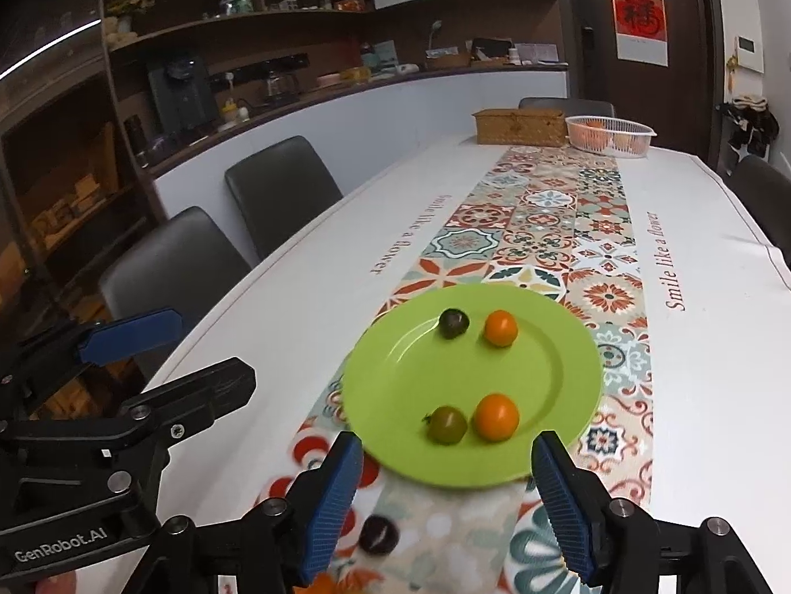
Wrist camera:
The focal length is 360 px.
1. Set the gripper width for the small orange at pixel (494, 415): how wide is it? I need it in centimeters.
About 3.3 cm, judging by the image.
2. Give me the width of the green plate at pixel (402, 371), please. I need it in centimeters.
My estimate is 21.3 cm.
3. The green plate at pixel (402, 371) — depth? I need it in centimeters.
Looks like 31.6 cm.
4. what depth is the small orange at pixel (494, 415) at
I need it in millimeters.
Roughly 242 mm.
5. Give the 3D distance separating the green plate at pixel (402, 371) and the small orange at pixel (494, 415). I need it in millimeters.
107 mm or so.
